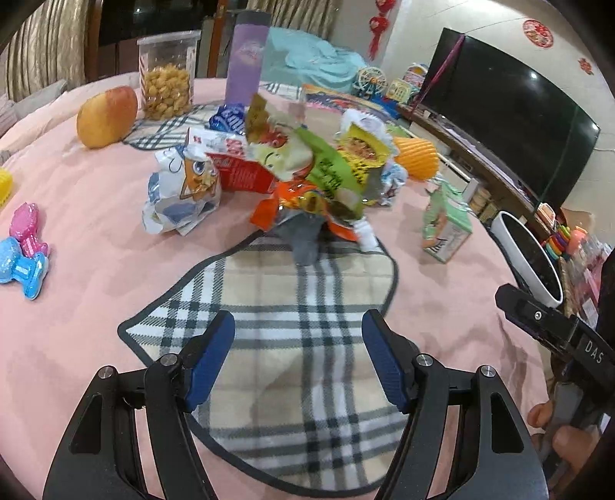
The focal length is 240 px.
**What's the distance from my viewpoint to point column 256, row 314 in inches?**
5.2 inches

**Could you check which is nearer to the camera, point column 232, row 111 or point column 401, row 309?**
point column 401, row 309

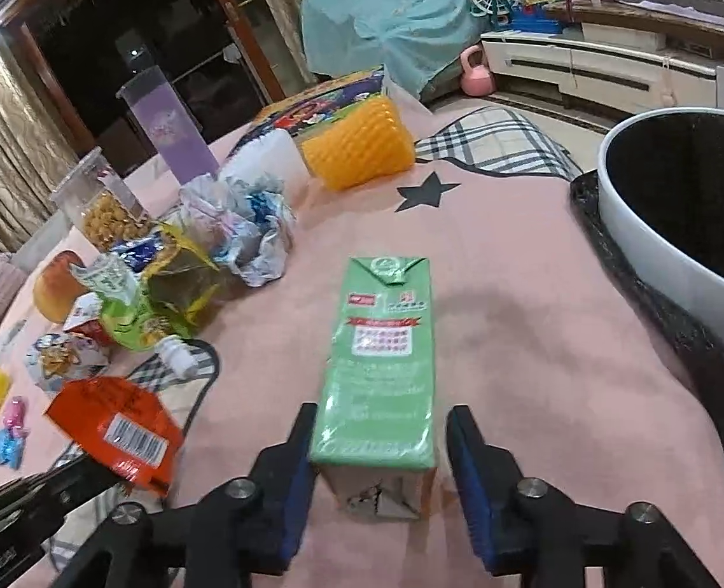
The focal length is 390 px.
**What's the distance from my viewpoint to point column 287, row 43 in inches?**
84.5 inches

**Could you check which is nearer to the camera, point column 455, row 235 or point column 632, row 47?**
point column 455, row 235

